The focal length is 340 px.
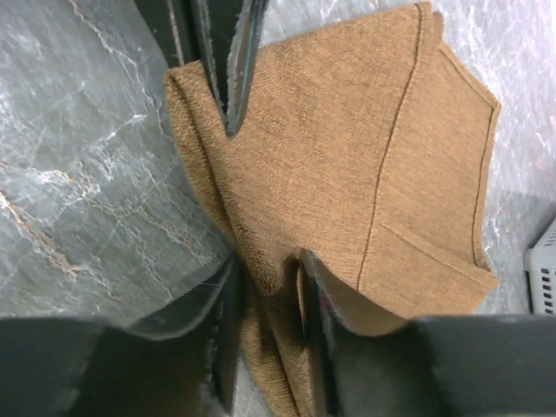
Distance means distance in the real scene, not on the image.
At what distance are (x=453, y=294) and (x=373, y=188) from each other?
12.3 centimetres

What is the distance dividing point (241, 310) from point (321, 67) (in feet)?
0.422

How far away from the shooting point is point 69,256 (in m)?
0.114

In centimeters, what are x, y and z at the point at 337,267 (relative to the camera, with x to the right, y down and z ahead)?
(3.4, 3.2, 18.7)

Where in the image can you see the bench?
[78, 174]

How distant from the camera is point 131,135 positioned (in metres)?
0.126

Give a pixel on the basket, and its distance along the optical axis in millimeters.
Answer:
(543,269), 377 millimeters

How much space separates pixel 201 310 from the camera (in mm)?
82

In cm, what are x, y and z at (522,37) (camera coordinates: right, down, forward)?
(28.2, -19.7, 38.5)

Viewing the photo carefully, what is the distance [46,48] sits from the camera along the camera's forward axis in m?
0.109

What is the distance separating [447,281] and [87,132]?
0.255 m

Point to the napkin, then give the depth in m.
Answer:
(347, 148), 0.192 m

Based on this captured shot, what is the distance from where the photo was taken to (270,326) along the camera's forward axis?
0.153m

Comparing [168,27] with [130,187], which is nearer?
[168,27]

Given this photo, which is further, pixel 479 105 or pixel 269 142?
pixel 479 105

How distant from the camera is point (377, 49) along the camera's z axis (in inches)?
8.06

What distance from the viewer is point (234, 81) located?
0.101 metres

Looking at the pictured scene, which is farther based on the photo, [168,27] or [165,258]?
[165,258]

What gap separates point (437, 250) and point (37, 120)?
0.252 meters

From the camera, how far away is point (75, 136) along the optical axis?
0.114 meters
